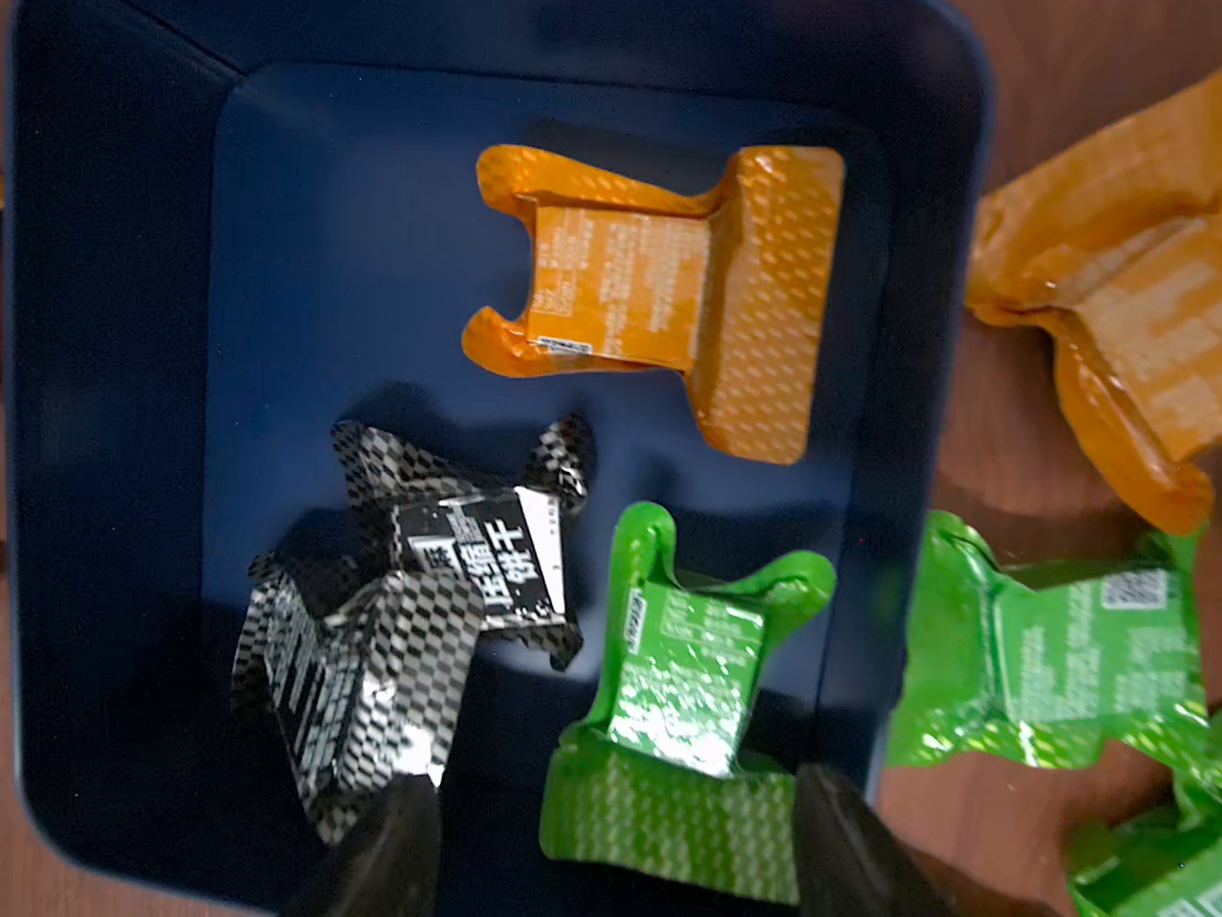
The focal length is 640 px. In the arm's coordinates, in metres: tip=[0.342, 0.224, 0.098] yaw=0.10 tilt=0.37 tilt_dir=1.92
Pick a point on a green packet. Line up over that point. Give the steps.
Green packet: pixel (687, 669)
Going straight down, the gripper lands at: (657, 640)
Offset right in the image ~ 0.007 m
Offset up in the image ~ -0.007 m
Image right, in the arm's axes = (cos(yaw), sin(yaw)) = (cos(0.10), sin(0.10)) = (0.995, 0.100)
Image up, in the arm's axes = (-sin(yaw), cos(yaw)) = (-0.100, 0.995)
Move = offset right * image right + offset up * image up = 0.007 * (0.995, 0.100) + (-0.007) * (-0.100, 0.995) = (0.008, -0.006) m
Target = tip + move = (0.342, 0.224) + (0.008, -0.006) = (0.350, 0.218) m
Length of the move = sqrt(0.008**2 + (-0.006)**2) = 0.010 m
Lined up already (within 0.02 m)? 0.010 < 0.02, so yes
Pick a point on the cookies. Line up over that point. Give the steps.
Cookies: pixel (655, 282)
Going straight down, the gripper lands at: (657, 640)
Offset right in the image ~ -0.002 m
Offset up in the image ~ 0.082 m
Image right, in the arm's axes = (cos(yaw), sin(yaw)) = (cos(0.10), sin(0.10)) = (0.995, 0.100)
Image up, in the arm's axes = (-sin(yaw), cos(yaw)) = (-0.100, 0.995)
Move = offset right * image right + offset up * image up = -0.002 * (0.995, 0.100) + 0.082 * (-0.100, 0.995) = (-0.010, 0.081) m
Target = tip + move = (0.342, 0.224) + (-0.010, 0.081) = (0.332, 0.305) m
Length of the move = sqrt((-0.010)**2 + 0.081**2) = 0.082 m
Lined up already (within 0.02 m)? 0.082 >= 0.02, so no
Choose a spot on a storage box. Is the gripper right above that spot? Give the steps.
Storage box: pixel (111, 381)
Going straight down, the gripper lands at: (657, 640)
Offset right in the image ~ -0.136 m
Offset up in the image ~ 0.059 m
Image right, in the arm's axes = (cos(yaw), sin(yaw)) = (cos(0.10), sin(0.10)) = (0.995, 0.100)
Image up, in the arm's axes = (-sin(yaw), cos(yaw)) = (-0.100, 0.995)
Move = offset right * image right + offset up * image up = -0.136 * (0.995, 0.100) + 0.059 * (-0.100, 0.995) = (-0.141, 0.045) m
Target = tip + move = (0.342, 0.224) + (-0.141, 0.045) = (0.201, 0.269) m
Length of the move = sqrt((-0.141)**2 + 0.045**2) = 0.148 m
Lined up (within 0.02 m)? 0.148 >= 0.02, so no
